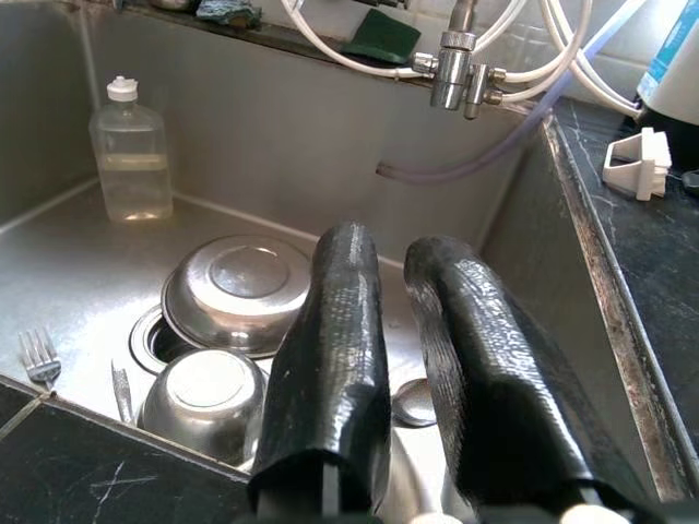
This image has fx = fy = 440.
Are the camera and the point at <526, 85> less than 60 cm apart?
yes
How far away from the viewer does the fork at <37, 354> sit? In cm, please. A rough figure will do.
roughly 39 cm
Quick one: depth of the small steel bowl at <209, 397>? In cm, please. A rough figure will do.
roughly 32 cm
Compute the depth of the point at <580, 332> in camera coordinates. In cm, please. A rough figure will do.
roughly 18 cm
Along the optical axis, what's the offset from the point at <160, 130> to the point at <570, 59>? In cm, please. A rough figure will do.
roughly -18 cm
